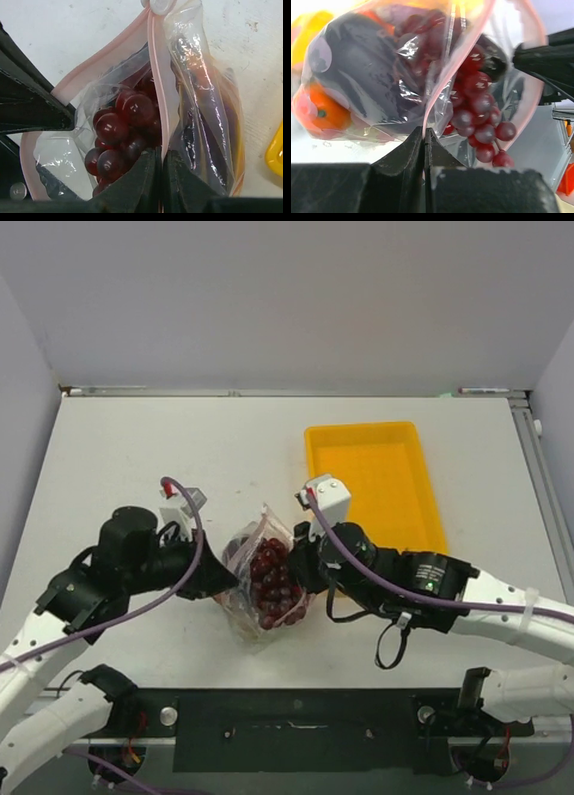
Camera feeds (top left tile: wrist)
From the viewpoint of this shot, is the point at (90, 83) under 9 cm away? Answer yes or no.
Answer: No
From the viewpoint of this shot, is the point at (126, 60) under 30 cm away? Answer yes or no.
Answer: Yes
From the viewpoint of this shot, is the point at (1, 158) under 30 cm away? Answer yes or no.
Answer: No
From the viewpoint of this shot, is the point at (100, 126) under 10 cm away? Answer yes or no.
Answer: No
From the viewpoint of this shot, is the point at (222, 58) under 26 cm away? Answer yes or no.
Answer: No
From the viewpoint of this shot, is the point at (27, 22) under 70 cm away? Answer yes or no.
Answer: Yes
